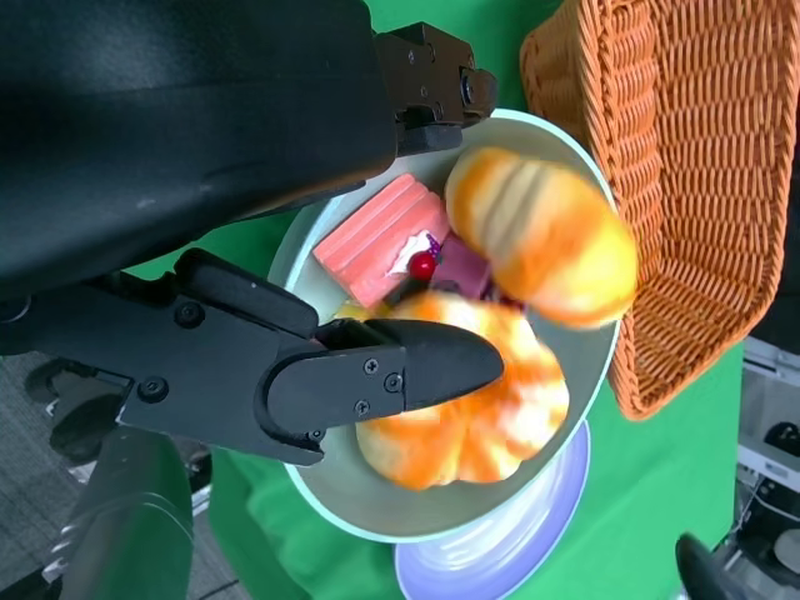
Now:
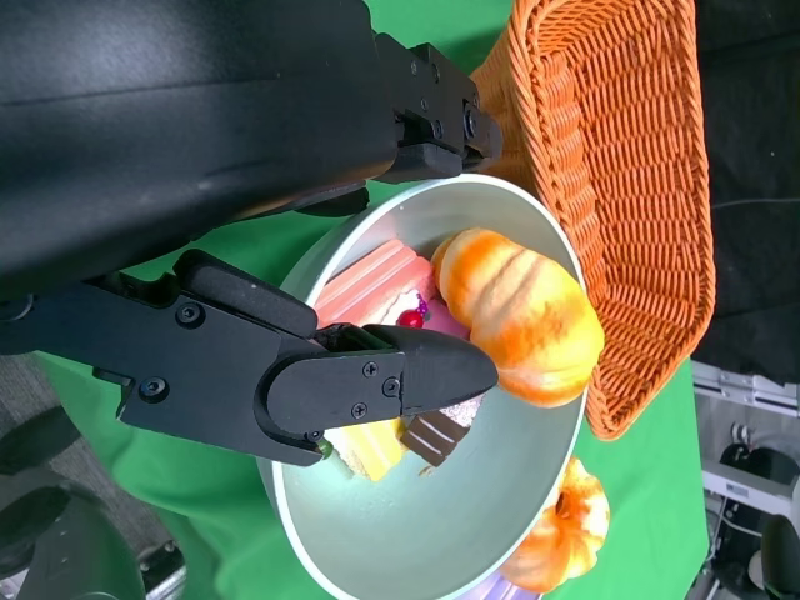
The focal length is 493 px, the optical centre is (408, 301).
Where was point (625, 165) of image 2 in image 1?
[700, 133]
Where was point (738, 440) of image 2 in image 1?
[787, 420]
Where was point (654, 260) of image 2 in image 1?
[716, 238]
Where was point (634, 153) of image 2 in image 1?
[712, 120]
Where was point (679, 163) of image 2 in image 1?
[762, 135]
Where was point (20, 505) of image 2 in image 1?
[90, 406]
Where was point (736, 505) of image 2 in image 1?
[773, 484]
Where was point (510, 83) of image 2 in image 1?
[575, 46]
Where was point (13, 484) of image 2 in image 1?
[85, 386]
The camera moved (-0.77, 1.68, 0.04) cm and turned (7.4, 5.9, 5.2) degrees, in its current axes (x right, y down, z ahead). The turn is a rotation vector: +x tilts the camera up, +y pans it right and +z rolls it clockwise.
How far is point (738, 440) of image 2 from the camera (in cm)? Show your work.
Match in image 1: (787, 420)
Lens distortion: small
Corrected for the turn = (787, 420) rotated by (-7.4, -5.9, -5.2) degrees = (734, 447)
Shift in y = 447 - 440 = 7 px, too small to triangulate
Depth ≈ 183.7 cm
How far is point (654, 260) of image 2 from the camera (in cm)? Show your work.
Match in image 1: (716, 238)
Lens distortion: small
Corrected for the turn = (716, 238) rotated by (-7.4, -5.9, -5.2) degrees = (643, 280)
Shift in y = 280 - 260 = 20 px
Pixels from centre = 280 - 301 = -21 px
Depth = (focal length × move down - pixels from centre × move ahead) / shift = (493 × 1.68 - (-21) × 0.04) / 20 = (828.24 - (-0.84)) / 20 = 829.08 / 20 = 41.5 cm
